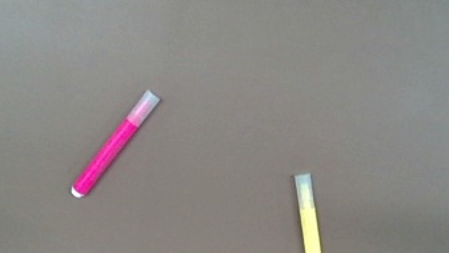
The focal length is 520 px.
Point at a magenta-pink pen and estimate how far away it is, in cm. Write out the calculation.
Location: (131, 123)
Endpoints: (74, 195), (153, 95)
Size in the image = sqrt((153 - 74)**2 + (195 - 95)**2) = 127 px
Real size ~ 13.1 cm
Depth = focal length * real size / size in the image = 520 * 13.1 / 127 = 53.6 cm
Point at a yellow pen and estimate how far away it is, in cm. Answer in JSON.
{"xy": [303, 179], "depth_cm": 52.0}
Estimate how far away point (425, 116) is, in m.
0.50
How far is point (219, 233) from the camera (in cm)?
53.9
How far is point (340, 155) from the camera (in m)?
0.52
